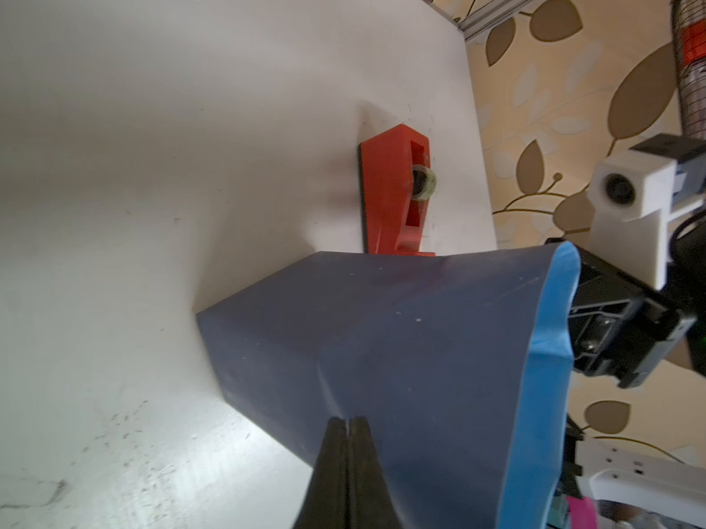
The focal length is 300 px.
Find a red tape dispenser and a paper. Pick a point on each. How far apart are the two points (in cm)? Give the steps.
Red tape dispenser: pixel (388, 198), depth ≈ 33.2 cm
Paper: pixel (406, 344), depth ≈ 11.9 cm
Difference in the image plane ≈ 10.2 cm
Depth difference = 33.2 - 11.9 = 21.3 cm
Straight-line distance = sqrt(difference in the image plane^2 + depth difference^2) = sqrt(10.2^2 + 21.3^2) = 23.6 cm
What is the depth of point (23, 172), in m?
0.164
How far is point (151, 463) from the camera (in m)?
0.193
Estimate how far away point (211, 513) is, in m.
0.216
